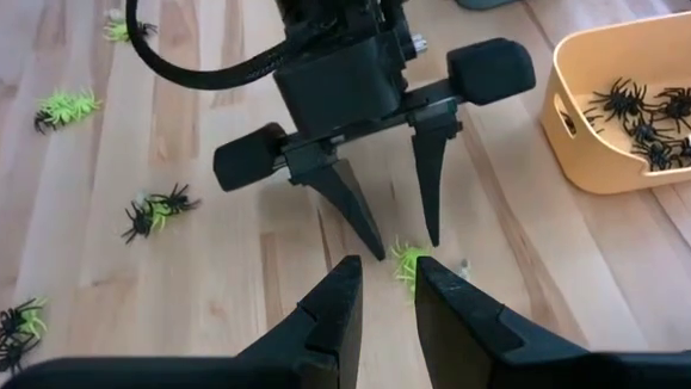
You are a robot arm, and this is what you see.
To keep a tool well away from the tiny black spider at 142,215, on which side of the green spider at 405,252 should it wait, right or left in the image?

Right.

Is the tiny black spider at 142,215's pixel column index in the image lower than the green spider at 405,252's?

Yes.

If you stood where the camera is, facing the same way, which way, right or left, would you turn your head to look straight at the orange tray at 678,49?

Right.

